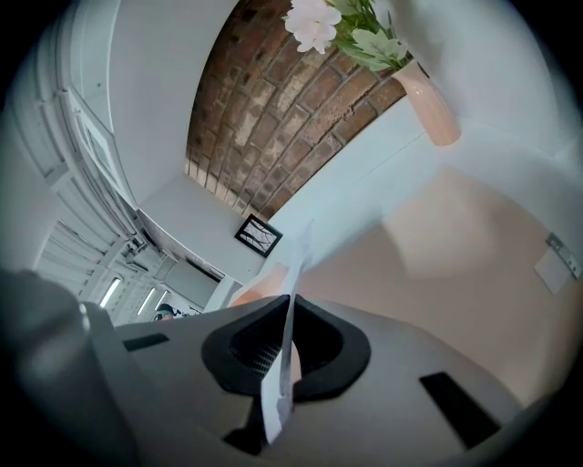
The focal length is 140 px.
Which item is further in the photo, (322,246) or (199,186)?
(199,186)

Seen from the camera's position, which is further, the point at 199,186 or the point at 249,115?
the point at 199,186

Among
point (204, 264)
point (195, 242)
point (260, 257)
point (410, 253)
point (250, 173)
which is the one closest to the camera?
point (410, 253)

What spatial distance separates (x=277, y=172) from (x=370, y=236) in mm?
378

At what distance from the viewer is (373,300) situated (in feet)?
0.395

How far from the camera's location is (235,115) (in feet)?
1.107

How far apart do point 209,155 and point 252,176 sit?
0.214 m

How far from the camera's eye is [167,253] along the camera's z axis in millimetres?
2366

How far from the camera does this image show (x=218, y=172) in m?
0.526

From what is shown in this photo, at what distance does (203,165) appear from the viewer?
517 millimetres

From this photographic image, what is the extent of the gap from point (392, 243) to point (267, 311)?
6.01 inches

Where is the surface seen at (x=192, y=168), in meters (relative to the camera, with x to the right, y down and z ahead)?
(-0.471, -0.294, 0.545)

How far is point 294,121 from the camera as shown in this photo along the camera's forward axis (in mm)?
319

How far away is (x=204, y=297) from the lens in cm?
191.6

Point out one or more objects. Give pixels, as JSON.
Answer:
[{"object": "paper", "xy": [297, 260]}]

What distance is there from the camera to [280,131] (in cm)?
34.9

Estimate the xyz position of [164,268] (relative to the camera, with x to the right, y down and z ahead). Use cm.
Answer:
(-275.7, 84.7, 231.4)

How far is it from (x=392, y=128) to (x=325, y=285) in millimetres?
322
